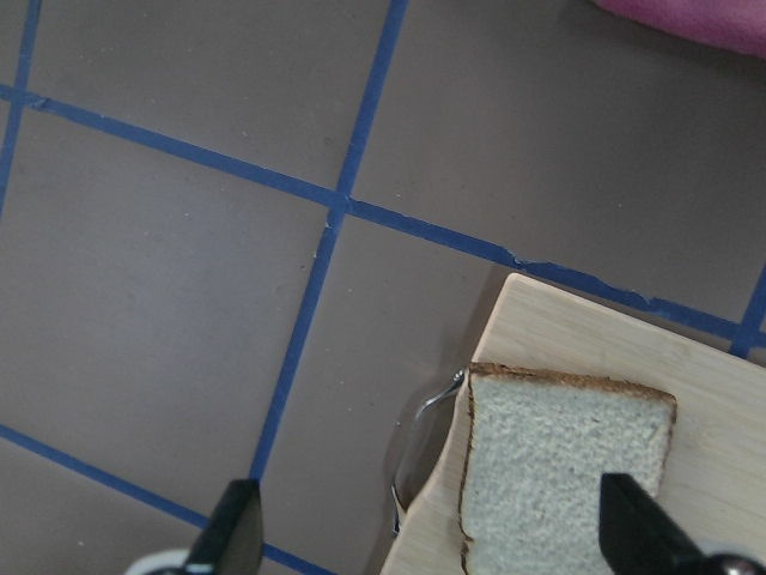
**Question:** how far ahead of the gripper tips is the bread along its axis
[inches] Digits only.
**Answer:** 5.1

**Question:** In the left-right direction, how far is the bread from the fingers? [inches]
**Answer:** right 2.9

